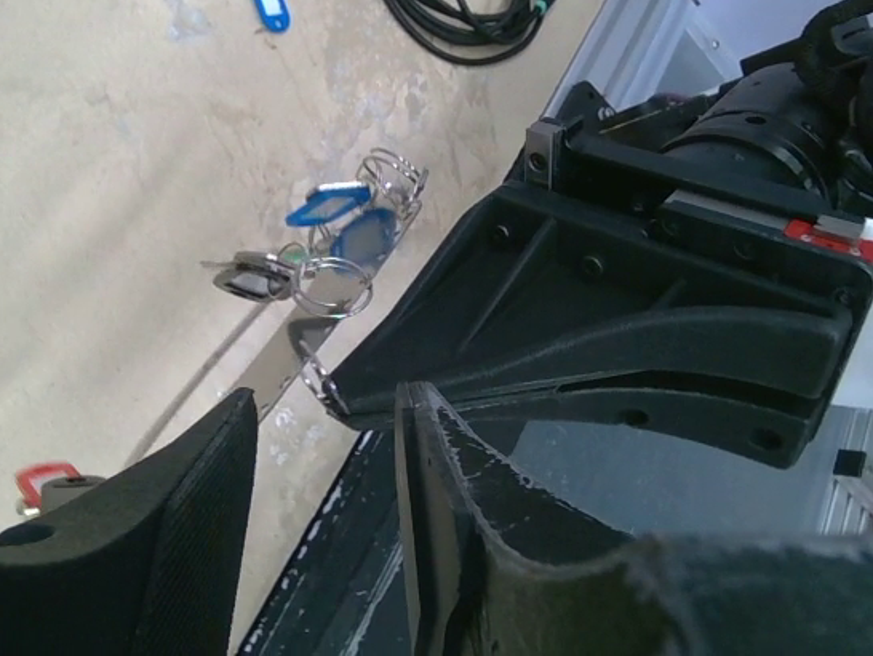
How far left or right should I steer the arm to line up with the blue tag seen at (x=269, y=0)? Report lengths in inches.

Probably 2.3 in left.

